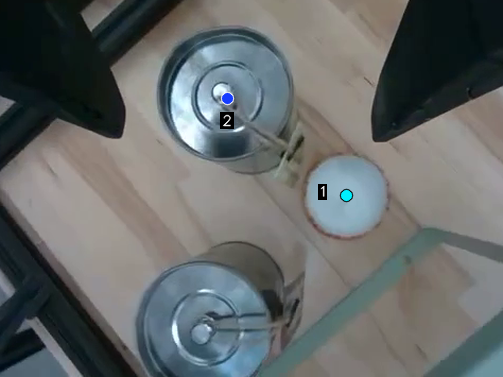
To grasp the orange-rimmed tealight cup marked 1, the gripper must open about 6 cm.
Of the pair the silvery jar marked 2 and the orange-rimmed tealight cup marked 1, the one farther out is the orange-rimmed tealight cup.
